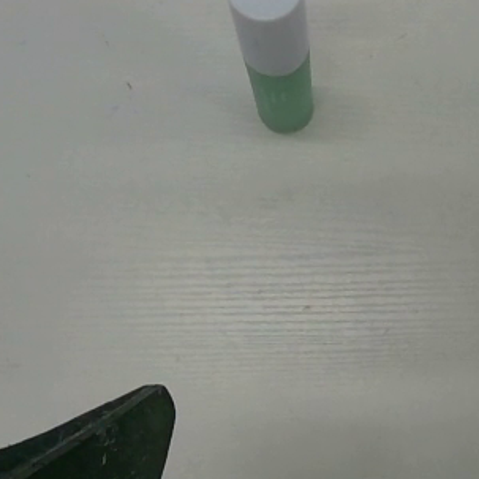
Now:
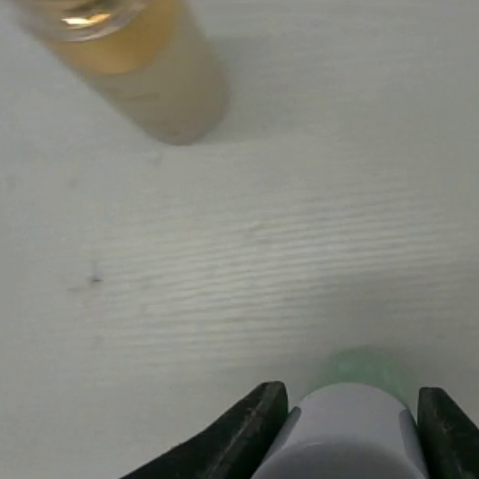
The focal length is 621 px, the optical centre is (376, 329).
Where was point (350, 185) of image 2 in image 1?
[459, 19]
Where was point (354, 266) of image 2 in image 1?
[458, 66]
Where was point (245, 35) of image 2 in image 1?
out of view
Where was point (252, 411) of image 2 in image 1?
on the gripper
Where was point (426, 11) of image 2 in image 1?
out of view
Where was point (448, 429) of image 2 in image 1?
on the gripper
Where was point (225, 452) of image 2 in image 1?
on the gripper
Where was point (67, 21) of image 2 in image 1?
out of view
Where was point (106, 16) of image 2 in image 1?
out of view
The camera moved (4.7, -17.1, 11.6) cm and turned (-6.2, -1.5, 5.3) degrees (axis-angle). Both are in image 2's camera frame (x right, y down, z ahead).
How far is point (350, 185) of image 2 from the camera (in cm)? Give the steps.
In image 1: (459, 19)
Lens distortion: small
Without the rotation = (459, 19) rotated by (6.2, 1.5, -5.3) degrees = (447, -79)
Parallax in y = -79 − 185 = -264 px
Pixels from centre = -79 − 329 = -408 px
Depth = (focal length × move down − pixels from centre × move ahead) ÷ parallax = (621 × (-17.1) − (-408) × 11.6) ÷ (-264) = (-10619.1 − (-4732.8)) ÷ (-264) = -5886.3 ÷ (-264) = 22.3 cm
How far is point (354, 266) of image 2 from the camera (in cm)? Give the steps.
In image 1: (458, 66)
Lens distortion: small
Without the rotation = (458, 66) rotated by (6.2, 1.5, -5.3) degrees = (450, -26)
Parallax in y = -26 − 266 = -292 px
Pixels from centre = -26 − 329 = -355 px
Depth = (focal length × move down − pixels from centre × move ahead) ÷ parallax = (621 × (-17.1) − (-355) × 11.6) ÷ (-292) = (-10619.1 − (-4118)) ÷ (-292) = -6501.1 ÷ (-292) = 22.3 cm
